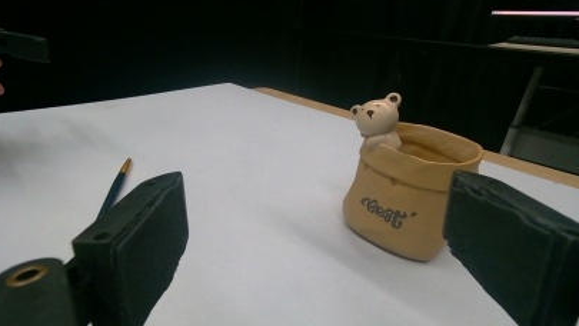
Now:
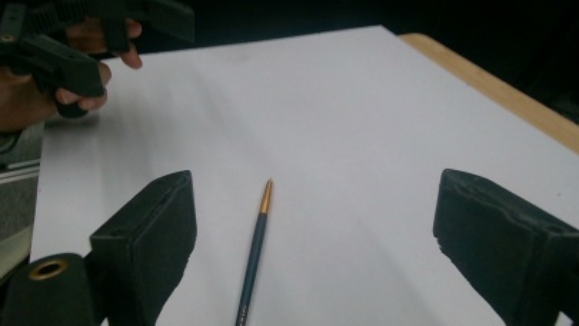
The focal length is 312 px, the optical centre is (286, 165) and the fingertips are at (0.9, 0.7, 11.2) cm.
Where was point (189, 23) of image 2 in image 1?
[42, 47]
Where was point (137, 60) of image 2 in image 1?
out of view
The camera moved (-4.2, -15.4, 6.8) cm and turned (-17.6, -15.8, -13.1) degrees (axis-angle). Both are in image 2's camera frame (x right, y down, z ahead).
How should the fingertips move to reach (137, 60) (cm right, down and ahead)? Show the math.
Match in image 1: out of view, so can't triangulate
Depth ≈ 27.0 cm
Right of the camera ≈ -13.0 cm
Down from the camera ≈ -9.2 cm
Offset = (right, down, depth) - fingertips = (-13.0, -9.2, 27.0) - (0.9, 0.7, 11.2) = (-13.9, -9.9, 15.8) cm
Would the fingertips close on that exact spot? no
